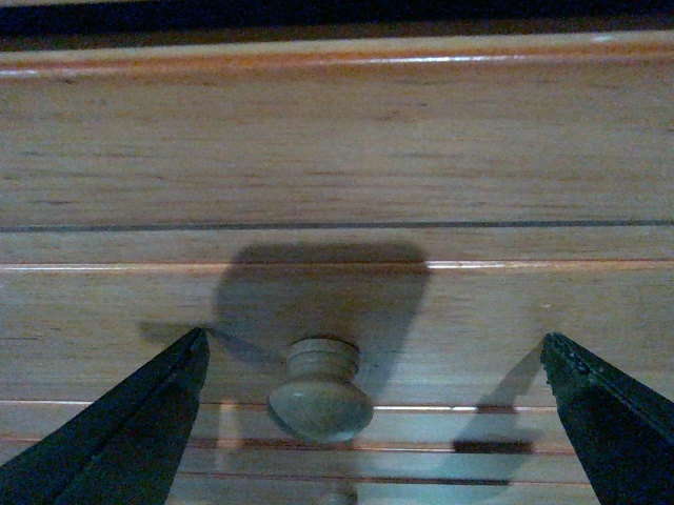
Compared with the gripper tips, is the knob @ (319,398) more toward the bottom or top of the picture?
bottom
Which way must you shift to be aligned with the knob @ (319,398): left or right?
left
